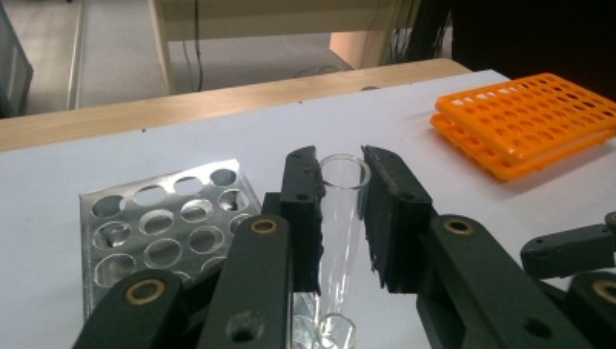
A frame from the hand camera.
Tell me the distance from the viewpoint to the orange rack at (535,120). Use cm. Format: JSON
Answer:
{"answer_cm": 39.2}
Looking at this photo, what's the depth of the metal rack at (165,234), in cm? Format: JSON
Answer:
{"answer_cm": 18.8}
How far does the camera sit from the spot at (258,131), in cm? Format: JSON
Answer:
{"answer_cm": 39.6}
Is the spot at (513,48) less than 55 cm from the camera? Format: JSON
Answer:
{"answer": false}
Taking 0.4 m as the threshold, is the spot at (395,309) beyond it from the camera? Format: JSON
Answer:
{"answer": false}
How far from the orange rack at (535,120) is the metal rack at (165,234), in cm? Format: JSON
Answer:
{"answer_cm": 41.5}
